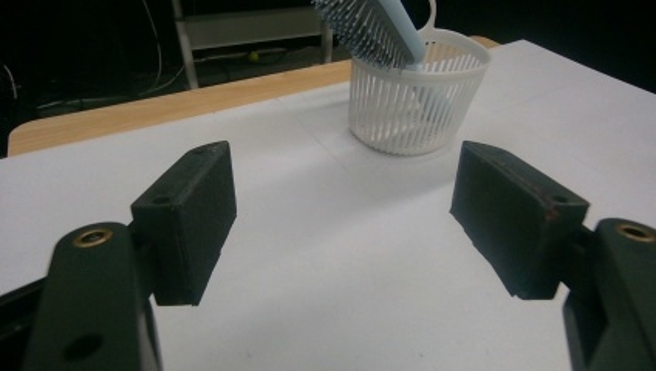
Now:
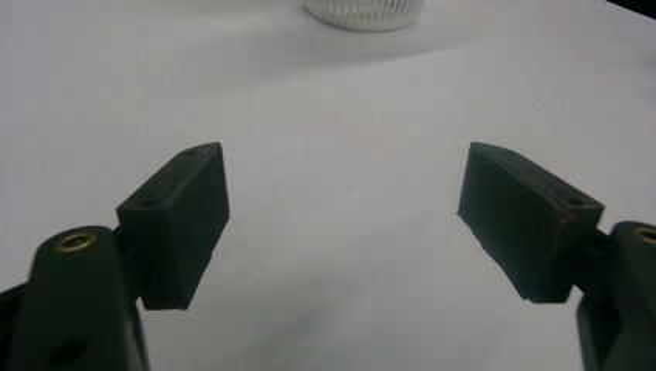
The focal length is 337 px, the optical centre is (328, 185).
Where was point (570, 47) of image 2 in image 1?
[602, 147]
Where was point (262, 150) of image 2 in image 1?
[339, 317]
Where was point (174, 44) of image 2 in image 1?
[246, 191]
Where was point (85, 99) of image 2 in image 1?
hidden
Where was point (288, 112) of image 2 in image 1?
[355, 266]
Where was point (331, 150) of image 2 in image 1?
[399, 311]
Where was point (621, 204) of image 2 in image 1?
out of view
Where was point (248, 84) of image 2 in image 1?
[316, 235]
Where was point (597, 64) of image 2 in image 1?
[632, 166]
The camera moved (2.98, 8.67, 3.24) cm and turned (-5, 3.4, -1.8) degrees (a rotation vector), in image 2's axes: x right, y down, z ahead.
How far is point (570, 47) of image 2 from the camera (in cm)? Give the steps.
In image 1: (602, 147)
Lens distortion: small
Corrected for the turn = (602, 147) rotated by (5, -3.4, 1.8) degrees = (575, 127)
Shift in y = 127 - 47 = 80 px
Pixels from centre = 127 - 185 = -58 px
Depth = (focal length × move down - pixels from centre × move ahead) / shift = (337 × 8.67 - (-58) × 3.24) / 80 = (2921.79 - (-187.92)) / 80 = 3109.71 / 80 = 38.9 cm
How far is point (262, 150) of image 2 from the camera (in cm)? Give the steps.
In image 1: (339, 317)
Lens distortion: small
Corrected for the turn = (339, 317) rotated by (5, -3.4, 1.8) degrees = (315, 284)
Shift in y = 284 - 150 = 134 px
Pixels from centre = 284 - 185 = 99 px
Depth = (focal length × move down - pixels from centre × move ahead) / shift = (337 × 8.67 - 99 × 3.24) / 134 = (2921.79 - 320.76) / 134 = 2601.03 / 134 = 19.4 cm
